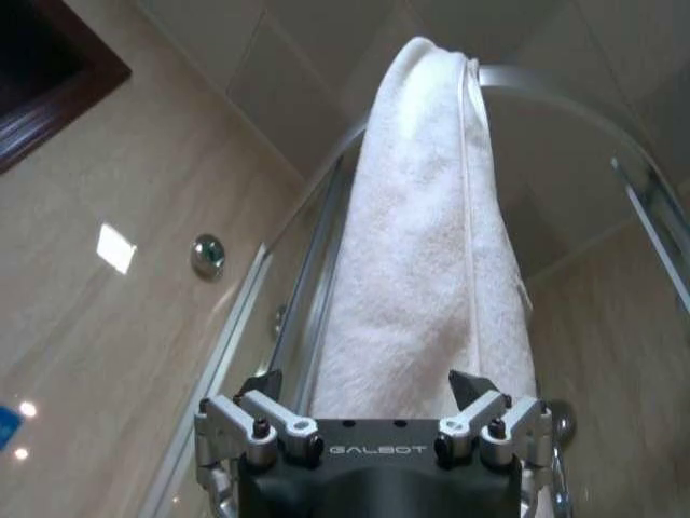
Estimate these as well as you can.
Query: Hey, which is nearer the camera, the spot at (277, 228) or the spot at (40, 327)? Reply in plain English.
Result: The spot at (40, 327) is closer to the camera.
Query: Which lies at the greater depth: the spot at (146, 42) or the spot at (93, 251)? Reply in plain English.
Result: The spot at (146, 42) lies farther out.
Query: is the spot at (252, 207) further away than 19 inches from cam
(Y/N)
Result: Y.
